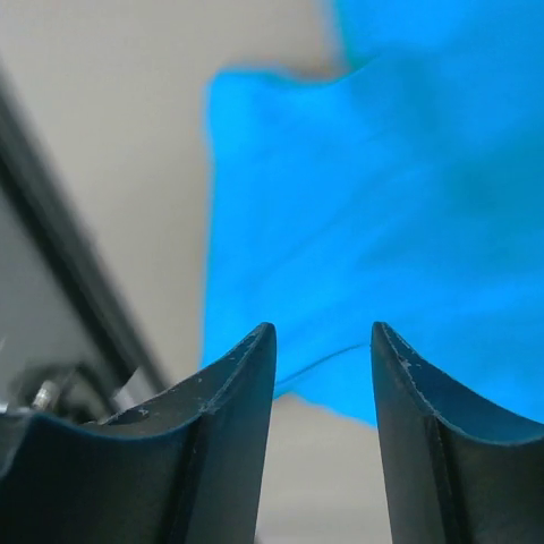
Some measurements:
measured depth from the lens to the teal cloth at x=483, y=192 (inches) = 7
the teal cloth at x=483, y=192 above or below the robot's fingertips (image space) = above
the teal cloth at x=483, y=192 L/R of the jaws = right
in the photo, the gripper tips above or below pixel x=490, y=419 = above
